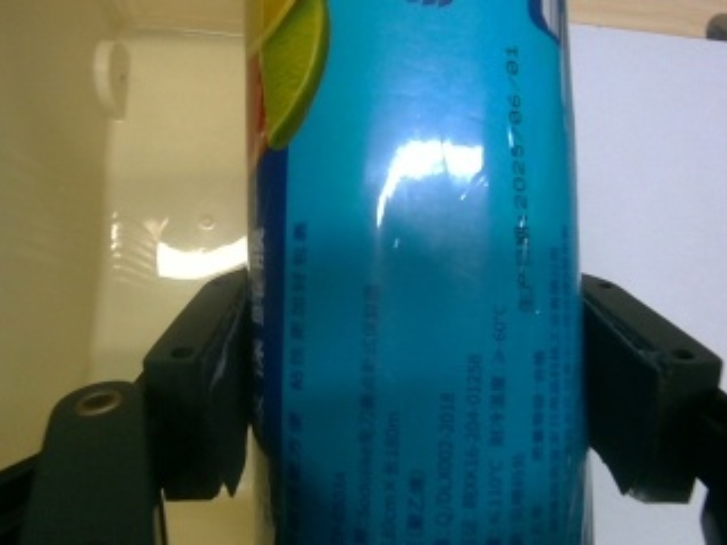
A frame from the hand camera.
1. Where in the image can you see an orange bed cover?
I can't find the orange bed cover in this picture.
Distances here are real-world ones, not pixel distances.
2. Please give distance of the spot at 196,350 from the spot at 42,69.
Just about 26.6 cm.
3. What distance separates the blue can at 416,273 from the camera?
The blue can at 416,273 sits about 7.1 cm away.
